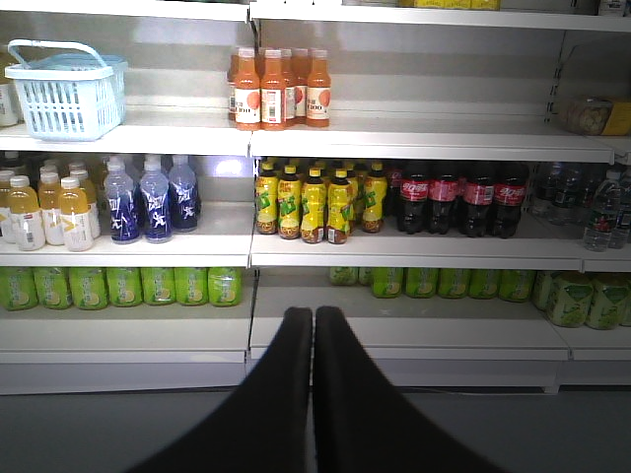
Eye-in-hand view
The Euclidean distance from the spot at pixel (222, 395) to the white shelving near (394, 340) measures 0.51 m.
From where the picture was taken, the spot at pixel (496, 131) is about 1.35 m away.
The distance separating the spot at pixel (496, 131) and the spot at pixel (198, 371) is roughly 1.05 m.
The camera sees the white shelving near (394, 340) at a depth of 1.37 m.
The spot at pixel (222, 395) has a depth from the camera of 1.37 m.
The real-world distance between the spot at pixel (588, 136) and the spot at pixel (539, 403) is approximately 0.76 m.
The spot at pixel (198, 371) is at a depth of 1.36 m.
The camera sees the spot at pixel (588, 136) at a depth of 1.33 m.
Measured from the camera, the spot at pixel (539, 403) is 1.40 m away.
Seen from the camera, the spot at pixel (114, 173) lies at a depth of 1.24 m.
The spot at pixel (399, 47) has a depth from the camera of 1.42 m.
